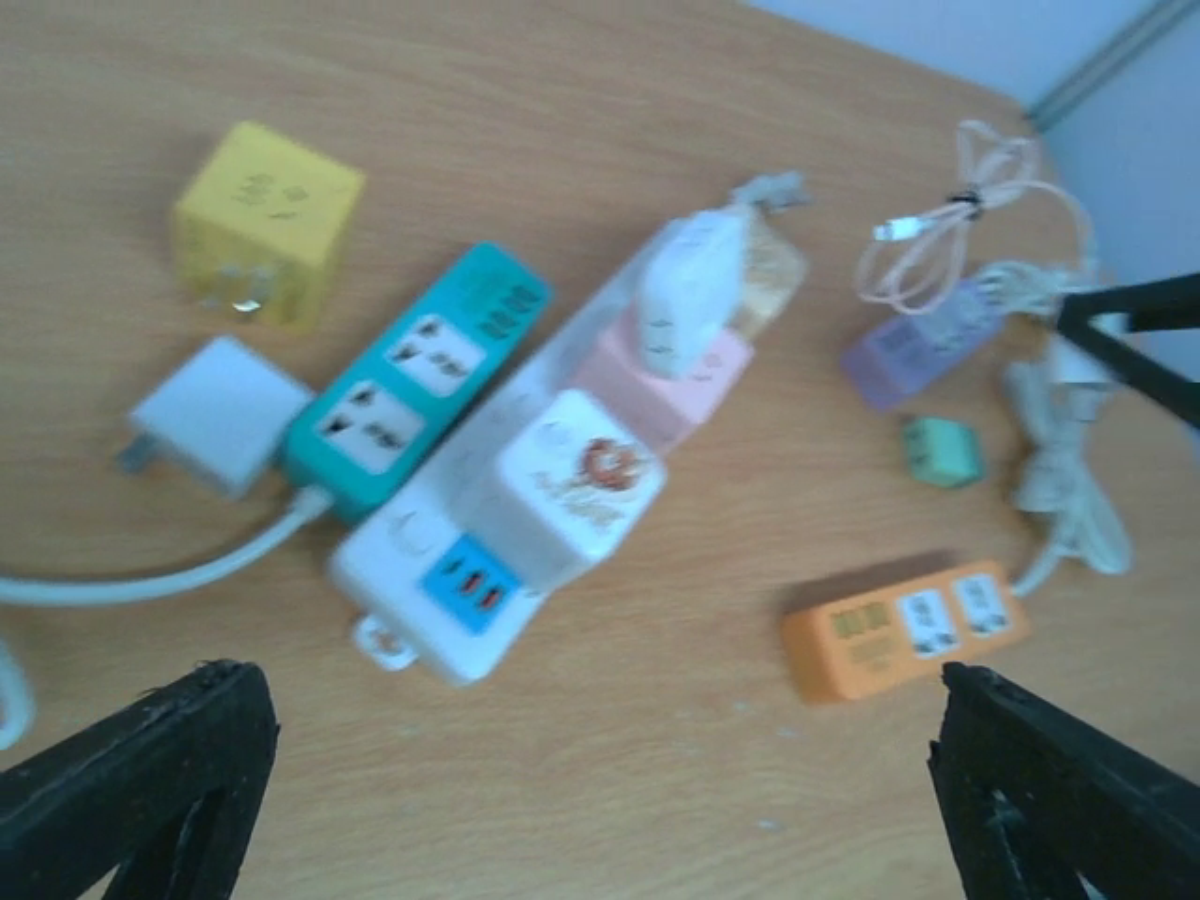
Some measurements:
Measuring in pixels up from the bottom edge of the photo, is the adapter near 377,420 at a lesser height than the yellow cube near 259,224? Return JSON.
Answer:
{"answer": "yes"}
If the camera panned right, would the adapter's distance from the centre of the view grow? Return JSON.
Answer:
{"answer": "yes"}
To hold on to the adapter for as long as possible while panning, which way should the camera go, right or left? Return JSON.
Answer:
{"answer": "left"}
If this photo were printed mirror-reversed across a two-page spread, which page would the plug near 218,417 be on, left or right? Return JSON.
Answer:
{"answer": "right"}
